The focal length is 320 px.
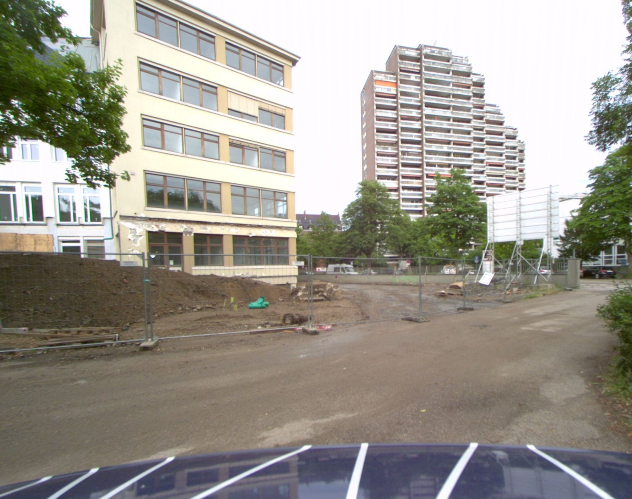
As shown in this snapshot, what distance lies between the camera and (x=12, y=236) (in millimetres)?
28915

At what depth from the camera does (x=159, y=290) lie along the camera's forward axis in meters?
14.2

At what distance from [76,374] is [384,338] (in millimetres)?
5713

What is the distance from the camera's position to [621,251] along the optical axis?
41.8 m

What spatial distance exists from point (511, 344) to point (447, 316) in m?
4.33

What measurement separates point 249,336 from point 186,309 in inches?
244

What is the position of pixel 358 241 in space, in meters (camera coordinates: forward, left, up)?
(38.56, -5.34, 0.85)

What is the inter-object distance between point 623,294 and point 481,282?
19.0 metres

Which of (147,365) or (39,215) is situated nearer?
(147,365)

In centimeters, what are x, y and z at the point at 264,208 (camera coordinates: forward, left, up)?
(3597, 499, 417)

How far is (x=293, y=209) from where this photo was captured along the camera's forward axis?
102 ft

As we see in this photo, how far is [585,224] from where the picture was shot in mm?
36200

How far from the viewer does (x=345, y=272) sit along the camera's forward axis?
44.6 meters

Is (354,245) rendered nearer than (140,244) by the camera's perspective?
No

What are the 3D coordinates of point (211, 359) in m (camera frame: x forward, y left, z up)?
(6.62, 2.00, -2.20)

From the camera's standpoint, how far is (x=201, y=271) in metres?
26.5

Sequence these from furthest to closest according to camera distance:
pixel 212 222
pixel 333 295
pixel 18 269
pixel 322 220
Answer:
pixel 322 220 → pixel 212 222 → pixel 333 295 → pixel 18 269

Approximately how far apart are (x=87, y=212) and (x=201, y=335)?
25.5 meters

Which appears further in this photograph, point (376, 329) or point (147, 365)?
point (376, 329)

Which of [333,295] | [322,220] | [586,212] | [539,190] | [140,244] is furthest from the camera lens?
[322,220]

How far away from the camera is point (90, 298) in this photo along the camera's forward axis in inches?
454

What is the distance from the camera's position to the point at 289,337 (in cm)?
843

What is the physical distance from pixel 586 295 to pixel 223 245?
81.4 ft
